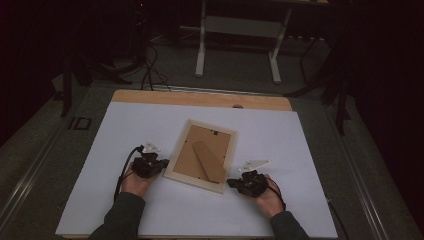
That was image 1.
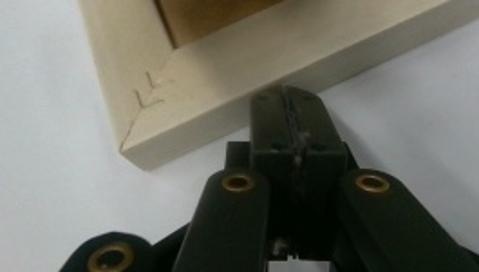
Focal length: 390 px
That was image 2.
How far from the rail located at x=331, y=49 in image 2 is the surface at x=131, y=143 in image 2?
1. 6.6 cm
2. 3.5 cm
1

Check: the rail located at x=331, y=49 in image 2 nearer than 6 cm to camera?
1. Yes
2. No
2

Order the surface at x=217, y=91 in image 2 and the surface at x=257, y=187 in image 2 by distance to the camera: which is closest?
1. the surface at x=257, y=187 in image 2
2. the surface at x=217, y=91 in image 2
1

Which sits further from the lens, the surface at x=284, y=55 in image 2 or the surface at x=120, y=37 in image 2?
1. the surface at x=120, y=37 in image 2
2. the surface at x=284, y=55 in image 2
1

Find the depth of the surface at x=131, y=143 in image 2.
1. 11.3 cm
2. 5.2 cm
1

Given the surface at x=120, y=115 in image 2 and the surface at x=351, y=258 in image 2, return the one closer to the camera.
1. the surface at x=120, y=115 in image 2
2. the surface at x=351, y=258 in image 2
2

